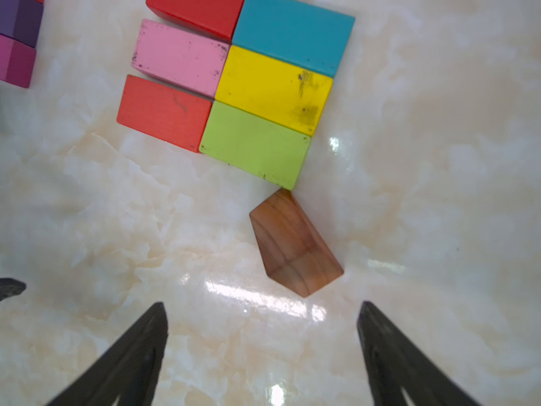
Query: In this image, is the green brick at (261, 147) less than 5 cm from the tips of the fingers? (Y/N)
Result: N.
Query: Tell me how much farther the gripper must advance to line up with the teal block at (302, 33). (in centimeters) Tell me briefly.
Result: The teal block at (302, 33): 8.4 cm.
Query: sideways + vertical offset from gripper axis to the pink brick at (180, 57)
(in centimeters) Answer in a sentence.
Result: Go 5.0 cm to the left and 8.6 cm up.
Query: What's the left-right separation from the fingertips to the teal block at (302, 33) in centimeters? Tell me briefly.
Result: 2.0 cm to the right.
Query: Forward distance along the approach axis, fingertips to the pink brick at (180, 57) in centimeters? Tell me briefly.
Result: Around 9.5 cm to go.
